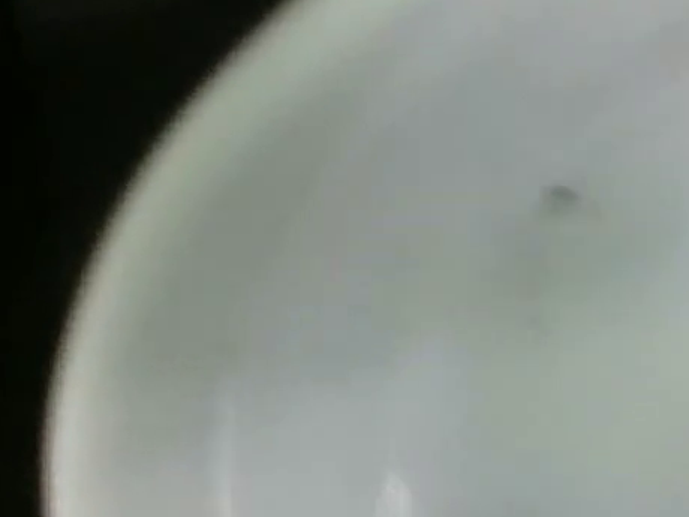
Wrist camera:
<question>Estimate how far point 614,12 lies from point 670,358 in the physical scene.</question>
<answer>34 mm.</answer>
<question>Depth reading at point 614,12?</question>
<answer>105 mm.</answer>
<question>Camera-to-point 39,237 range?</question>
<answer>106 mm.</answer>
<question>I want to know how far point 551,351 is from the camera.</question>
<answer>120 mm.</answer>
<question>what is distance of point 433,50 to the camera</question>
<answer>104 mm.</answer>
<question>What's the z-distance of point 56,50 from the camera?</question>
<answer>105 mm.</answer>
